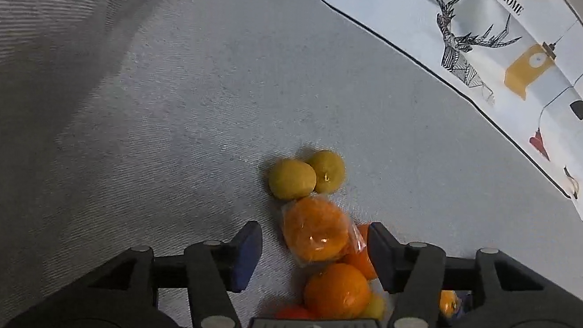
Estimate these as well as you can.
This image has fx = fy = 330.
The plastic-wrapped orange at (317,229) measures 4.1 cm across.
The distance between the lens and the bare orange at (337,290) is 17.4 cm.
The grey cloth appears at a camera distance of 18.3 cm.
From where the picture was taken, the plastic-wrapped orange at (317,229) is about 18.2 cm away.
